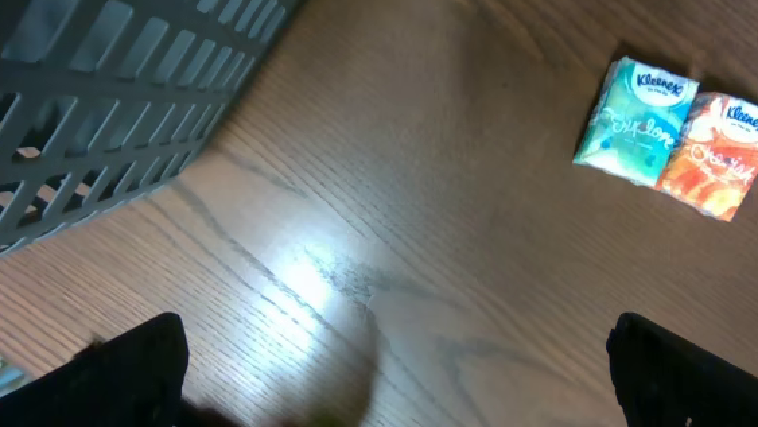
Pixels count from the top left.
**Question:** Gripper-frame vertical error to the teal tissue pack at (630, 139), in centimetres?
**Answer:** Down: 2.5 cm

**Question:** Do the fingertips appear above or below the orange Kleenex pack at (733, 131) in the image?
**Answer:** Below

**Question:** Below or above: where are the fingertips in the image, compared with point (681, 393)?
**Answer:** Above

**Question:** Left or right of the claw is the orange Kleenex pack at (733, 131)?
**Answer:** Right

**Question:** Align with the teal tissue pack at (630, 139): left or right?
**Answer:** Right

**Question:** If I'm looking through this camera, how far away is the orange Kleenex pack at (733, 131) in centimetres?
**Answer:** 27.9 cm

